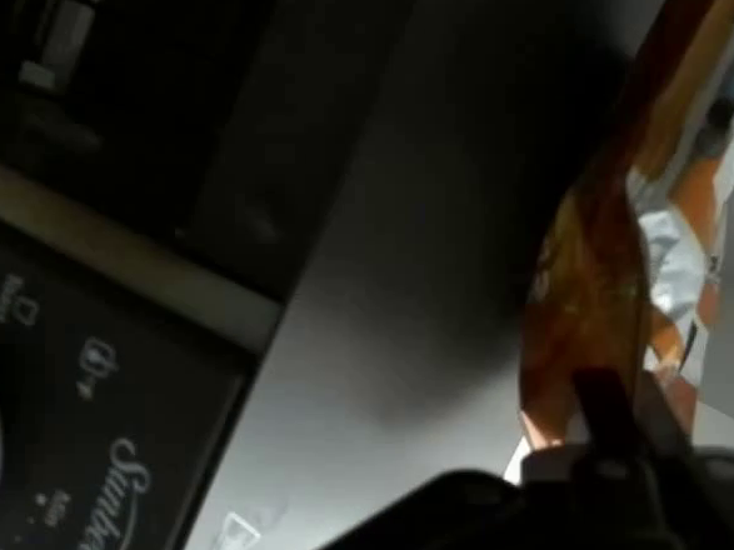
- Can you tell how far the spot at [321, 420] is from the camera (cm)? Digits only.
= 17.4
- whats closer to the camera the packet @ [602, 275] or the spot at [40, 76]
= packet @ [602, 275]
- The spot at [19, 476] — depth (cm)? Digits only.
= 16.0
